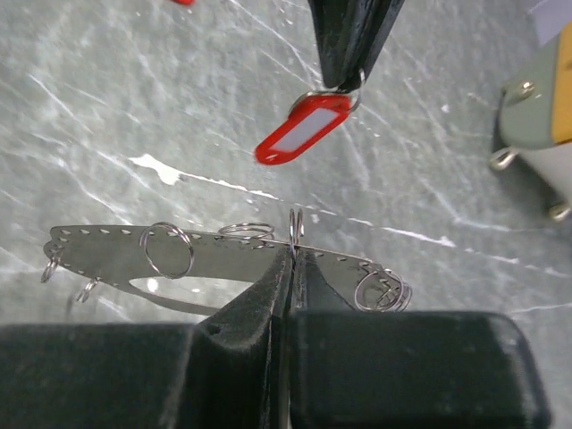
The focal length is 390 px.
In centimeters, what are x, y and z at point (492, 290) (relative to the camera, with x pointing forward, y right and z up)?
(42.0, 23.3, -8.6)

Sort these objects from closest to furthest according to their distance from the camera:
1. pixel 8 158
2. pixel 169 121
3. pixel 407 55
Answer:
pixel 8 158, pixel 169 121, pixel 407 55

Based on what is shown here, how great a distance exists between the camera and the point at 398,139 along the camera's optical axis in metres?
0.416

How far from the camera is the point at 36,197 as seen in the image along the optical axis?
9.73 inches

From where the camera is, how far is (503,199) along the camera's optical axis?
1.568ft

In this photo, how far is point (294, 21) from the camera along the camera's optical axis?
39.3 centimetres

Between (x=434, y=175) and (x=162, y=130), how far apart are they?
0.292 meters

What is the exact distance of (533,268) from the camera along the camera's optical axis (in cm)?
46.7

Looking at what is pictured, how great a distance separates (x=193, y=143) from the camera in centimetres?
30.5

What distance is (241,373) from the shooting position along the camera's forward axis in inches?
1.91

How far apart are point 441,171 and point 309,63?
19.1cm

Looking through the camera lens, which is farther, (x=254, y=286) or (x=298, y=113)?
(x=298, y=113)

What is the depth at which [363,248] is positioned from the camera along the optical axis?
352 mm

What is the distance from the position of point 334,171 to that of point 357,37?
0.786 feet

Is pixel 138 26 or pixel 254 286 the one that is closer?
pixel 254 286

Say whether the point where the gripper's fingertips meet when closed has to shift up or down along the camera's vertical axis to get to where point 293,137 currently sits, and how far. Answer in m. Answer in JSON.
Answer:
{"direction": "up", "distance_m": 0.049}

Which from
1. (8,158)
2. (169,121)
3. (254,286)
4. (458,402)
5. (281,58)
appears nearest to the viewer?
(458,402)

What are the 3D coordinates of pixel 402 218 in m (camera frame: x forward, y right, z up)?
(0.386, 0.118, -0.004)

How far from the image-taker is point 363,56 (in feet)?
0.424

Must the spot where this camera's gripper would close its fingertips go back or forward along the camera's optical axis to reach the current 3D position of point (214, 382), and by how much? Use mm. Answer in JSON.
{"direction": "back", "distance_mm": 107}

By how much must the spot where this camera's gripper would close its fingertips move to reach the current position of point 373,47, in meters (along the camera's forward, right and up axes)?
(-0.022, 0.025, 0.074)

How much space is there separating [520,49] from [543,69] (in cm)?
19.8

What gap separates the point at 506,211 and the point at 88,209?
1.511 feet

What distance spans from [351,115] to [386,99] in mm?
62

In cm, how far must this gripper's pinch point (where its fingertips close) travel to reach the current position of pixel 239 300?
5.6

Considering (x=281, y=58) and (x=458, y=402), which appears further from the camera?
(x=281, y=58)

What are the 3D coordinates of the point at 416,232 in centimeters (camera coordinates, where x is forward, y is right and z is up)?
(38.9, 13.3, -1.9)
